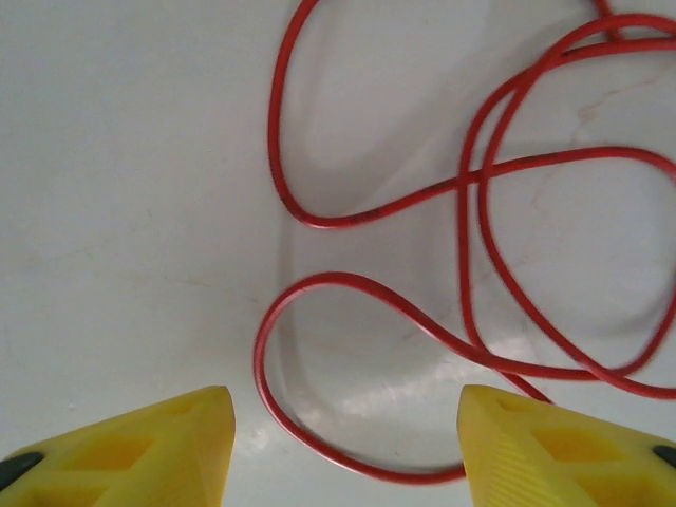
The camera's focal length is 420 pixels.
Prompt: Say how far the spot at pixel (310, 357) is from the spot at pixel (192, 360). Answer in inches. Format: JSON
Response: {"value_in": 1.3}

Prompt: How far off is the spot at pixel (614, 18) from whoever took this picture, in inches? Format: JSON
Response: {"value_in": 4.4}

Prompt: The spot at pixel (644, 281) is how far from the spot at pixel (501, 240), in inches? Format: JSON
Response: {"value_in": 1.9}

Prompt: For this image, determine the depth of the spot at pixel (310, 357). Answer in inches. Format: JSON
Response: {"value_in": 4.8}

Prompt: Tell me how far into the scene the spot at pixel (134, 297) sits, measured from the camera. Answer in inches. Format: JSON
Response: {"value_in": 4.6}

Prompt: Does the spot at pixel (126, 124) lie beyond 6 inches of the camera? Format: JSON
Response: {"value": false}

